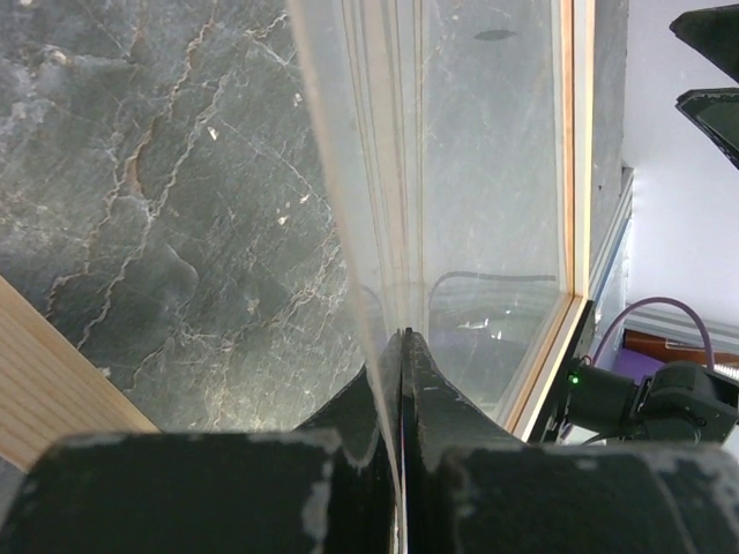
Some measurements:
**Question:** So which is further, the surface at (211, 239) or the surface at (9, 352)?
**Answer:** the surface at (211, 239)

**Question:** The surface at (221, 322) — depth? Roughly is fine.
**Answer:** ~14 centimetres

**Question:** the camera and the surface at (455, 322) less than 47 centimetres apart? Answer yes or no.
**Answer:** yes

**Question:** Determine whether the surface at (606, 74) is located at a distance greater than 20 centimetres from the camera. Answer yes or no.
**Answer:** yes

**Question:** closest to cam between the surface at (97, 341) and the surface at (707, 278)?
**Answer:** the surface at (97, 341)

